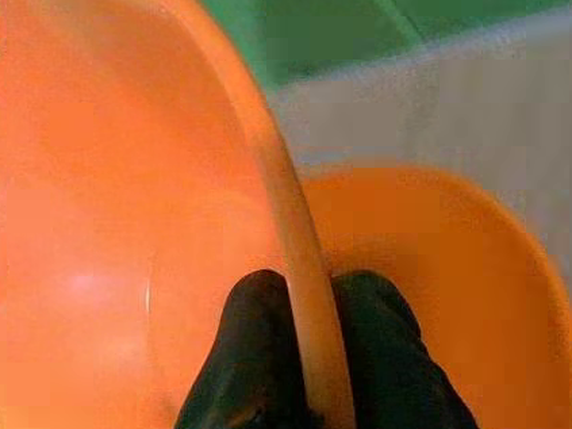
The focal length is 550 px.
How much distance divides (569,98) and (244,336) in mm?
149

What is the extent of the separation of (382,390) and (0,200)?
154 mm

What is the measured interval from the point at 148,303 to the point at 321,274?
0.397 ft

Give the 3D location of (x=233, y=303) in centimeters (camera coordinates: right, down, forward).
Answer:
(-0.8, 1.3, 7.7)

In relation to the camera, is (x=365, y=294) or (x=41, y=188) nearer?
(x=365, y=294)

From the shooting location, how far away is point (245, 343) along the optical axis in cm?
6.7

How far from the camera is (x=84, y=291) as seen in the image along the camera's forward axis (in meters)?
0.185

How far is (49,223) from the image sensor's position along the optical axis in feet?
0.587

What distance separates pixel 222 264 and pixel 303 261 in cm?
8.0

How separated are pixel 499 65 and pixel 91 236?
15.3 centimetres

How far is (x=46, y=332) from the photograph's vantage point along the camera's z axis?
18.9 centimetres

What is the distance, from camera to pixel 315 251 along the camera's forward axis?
69mm

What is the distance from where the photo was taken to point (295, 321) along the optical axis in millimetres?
68

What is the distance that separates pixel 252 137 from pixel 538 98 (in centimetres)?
14.2

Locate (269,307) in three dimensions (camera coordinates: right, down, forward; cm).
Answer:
(-0.2, 1.3, 7.4)

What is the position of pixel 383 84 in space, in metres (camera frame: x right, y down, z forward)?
(0.041, -0.055, 0.239)

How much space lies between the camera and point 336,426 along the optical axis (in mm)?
62

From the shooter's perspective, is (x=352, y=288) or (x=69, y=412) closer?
(x=352, y=288)

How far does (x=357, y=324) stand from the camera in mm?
71

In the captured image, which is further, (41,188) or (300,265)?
(41,188)

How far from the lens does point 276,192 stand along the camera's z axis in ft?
0.231
